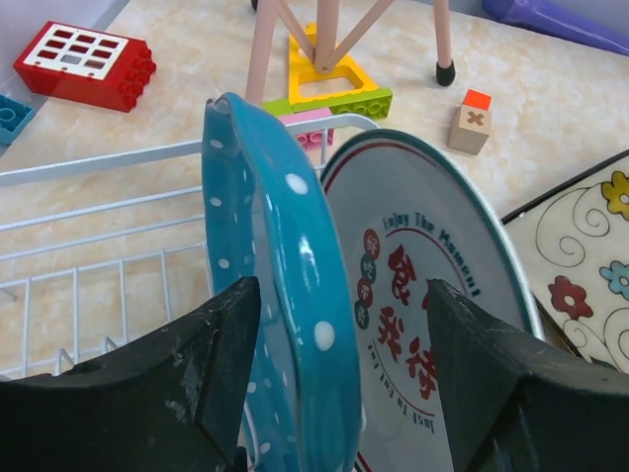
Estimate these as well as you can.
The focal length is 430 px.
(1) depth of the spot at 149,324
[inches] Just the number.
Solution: 12.6
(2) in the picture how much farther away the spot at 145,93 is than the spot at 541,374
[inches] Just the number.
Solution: 14.0
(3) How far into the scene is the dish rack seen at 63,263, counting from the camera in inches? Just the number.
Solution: 13.4
